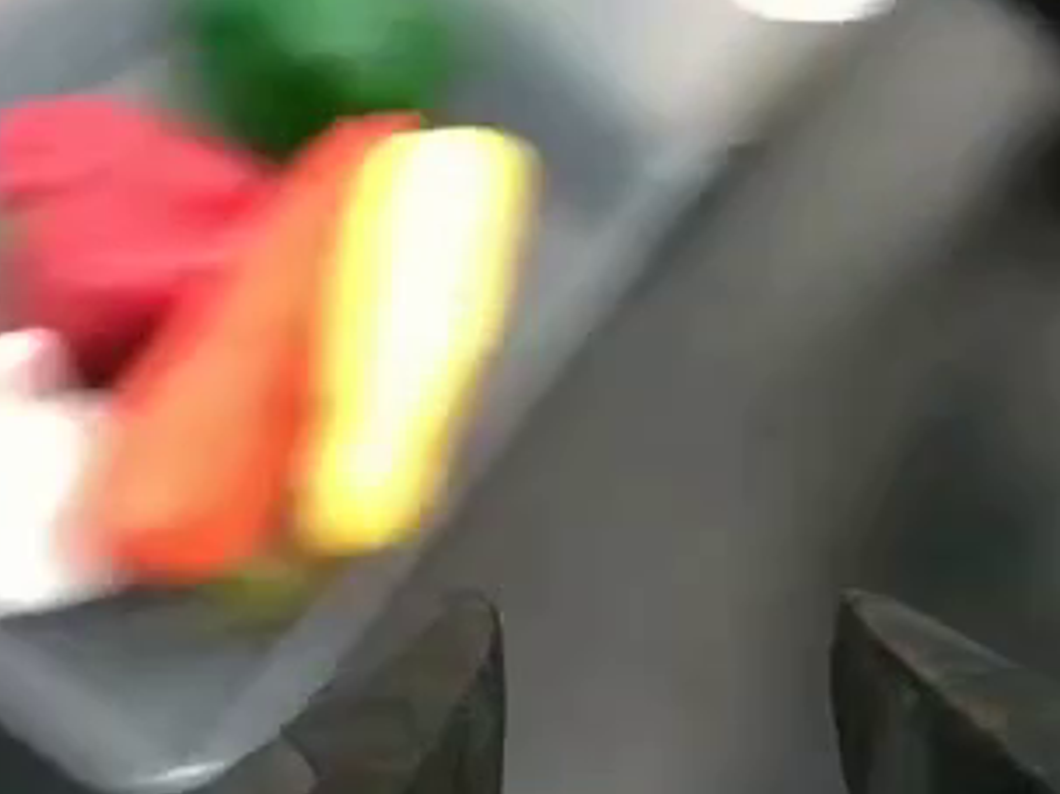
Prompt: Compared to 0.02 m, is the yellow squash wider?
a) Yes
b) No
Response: a) Yes

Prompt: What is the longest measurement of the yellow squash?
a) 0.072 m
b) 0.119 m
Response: b) 0.119 m

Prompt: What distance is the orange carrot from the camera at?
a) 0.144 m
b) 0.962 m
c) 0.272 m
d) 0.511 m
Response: c) 0.272 m

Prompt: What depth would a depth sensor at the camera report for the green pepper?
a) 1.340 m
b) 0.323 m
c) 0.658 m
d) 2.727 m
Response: b) 0.323 m

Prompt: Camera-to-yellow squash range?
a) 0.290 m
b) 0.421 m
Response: a) 0.290 m

